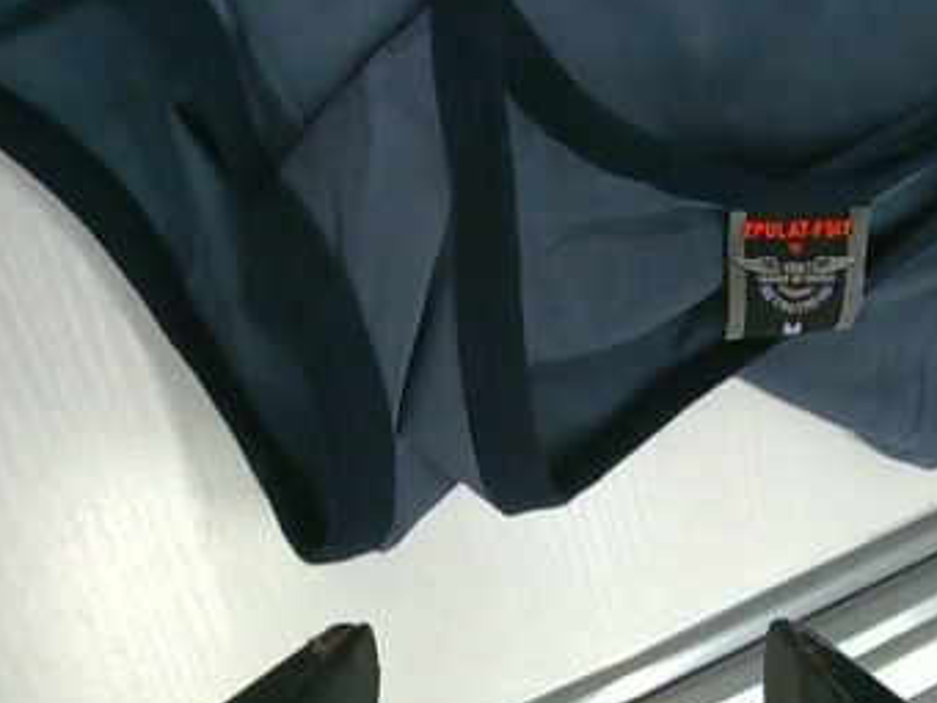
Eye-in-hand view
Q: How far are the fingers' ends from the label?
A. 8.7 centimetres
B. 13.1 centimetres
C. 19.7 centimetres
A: C
